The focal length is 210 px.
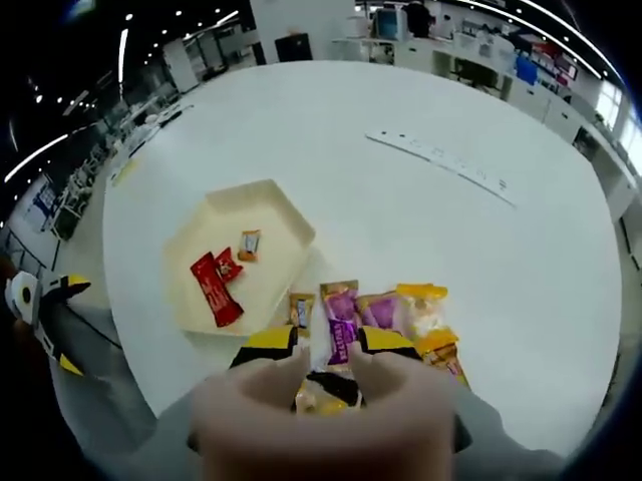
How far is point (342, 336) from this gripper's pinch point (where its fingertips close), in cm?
5.4

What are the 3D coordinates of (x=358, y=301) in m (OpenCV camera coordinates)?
(0.030, 0.060, 0.190)

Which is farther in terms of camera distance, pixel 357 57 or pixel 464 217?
pixel 357 57

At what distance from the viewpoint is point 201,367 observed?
177mm

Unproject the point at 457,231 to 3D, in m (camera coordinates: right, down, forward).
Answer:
(0.161, -0.006, 0.225)

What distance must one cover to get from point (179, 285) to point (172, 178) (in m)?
0.306

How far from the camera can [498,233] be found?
21.3 centimetres

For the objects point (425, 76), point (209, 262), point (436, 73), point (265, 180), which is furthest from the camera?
point (436, 73)

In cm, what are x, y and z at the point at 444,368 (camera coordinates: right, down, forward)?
(10.6, 11.8, 14.1)

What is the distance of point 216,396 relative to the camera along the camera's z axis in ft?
0.150

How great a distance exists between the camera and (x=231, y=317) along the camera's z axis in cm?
19.5

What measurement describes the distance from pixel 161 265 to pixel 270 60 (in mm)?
3287

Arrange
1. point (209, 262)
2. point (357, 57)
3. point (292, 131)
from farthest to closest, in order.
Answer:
point (357, 57)
point (292, 131)
point (209, 262)

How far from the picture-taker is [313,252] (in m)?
0.238

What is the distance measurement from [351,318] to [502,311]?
0.568 ft

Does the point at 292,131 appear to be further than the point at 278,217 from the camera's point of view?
Yes

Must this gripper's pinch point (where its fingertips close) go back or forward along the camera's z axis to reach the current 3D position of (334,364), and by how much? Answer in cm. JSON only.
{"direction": "forward", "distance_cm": 3.5}

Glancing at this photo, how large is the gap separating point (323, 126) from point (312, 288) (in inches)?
12.67

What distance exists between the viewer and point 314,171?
0.311 metres

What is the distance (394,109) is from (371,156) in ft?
0.654

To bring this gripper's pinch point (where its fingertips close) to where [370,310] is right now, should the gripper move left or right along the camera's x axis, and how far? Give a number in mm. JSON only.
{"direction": "right", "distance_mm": 29}

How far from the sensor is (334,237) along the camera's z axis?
24.5 cm

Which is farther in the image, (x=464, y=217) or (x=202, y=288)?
(x=464, y=217)

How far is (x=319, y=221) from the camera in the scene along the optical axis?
260 millimetres

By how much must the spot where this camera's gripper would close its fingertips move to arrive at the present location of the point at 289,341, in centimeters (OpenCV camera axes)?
(-2.8, -0.7, -4.0)

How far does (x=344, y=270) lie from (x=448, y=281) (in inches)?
4.53

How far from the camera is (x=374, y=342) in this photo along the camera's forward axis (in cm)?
9.0
